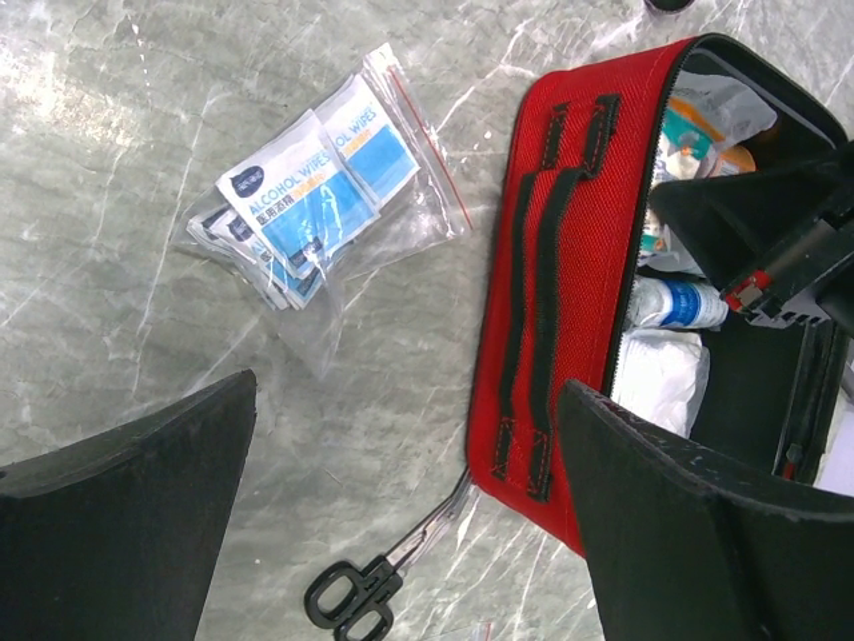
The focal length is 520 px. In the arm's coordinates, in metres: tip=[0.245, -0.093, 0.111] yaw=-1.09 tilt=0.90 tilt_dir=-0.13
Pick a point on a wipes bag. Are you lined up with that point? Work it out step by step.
Wipes bag: pixel (314, 200)
Going straight down, the gripper lands at: (278, 328)
Error right in the picture: about 0.009 m
Error up in the picture: about 0.055 m
Picture right, in the arm's axes = (cos(yaw), sin(yaw)) = (cos(-1.09), sin(-1.09)) = (0.462, -0.887)
Picture up, in the arm's axes = (-sin(yaw), cos(yaw)) = (0.887, 0.462)
Move = error right * picture right + error up * picture up = 0.009 * (0.462, -0.887) + 0.055 * (0.887, 0.462) = (0.053, 0.017) m
Target = tip + move = (0.245, -0.093) + (0.053, 0.017) = (0.298, -0.076) m
Length of the move = sqrt(0.053^2 + 0.017^2) = 0.056 m
Lined up (within 0.02 m)? 0.056 >= 0.02, so no
